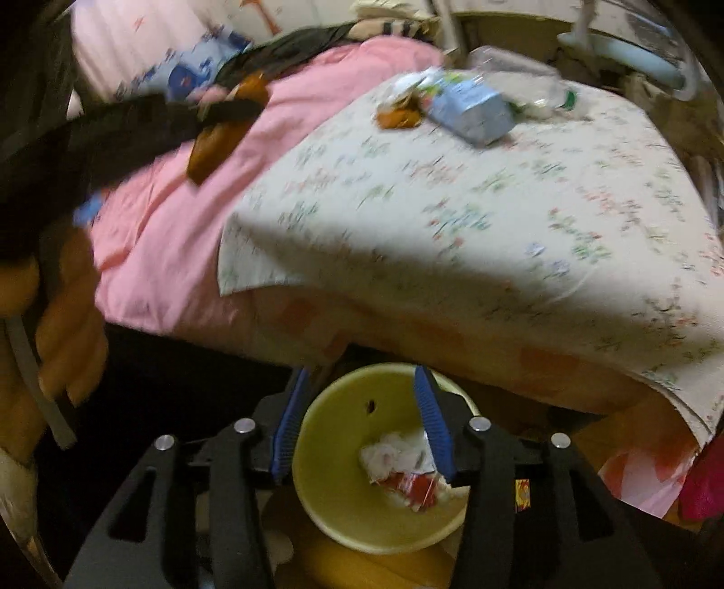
1. Report the point-to-point distance between the red wrapper at column 414, row 490 and the surface at column 497, row 431. In inches, please.
15.7
2. Find a yellow bin and give the pixel.
column 326, row 490
3. Please tell me the depth of the surface at column 408, row 534 as seen from the camera. In inches, please.
9.9
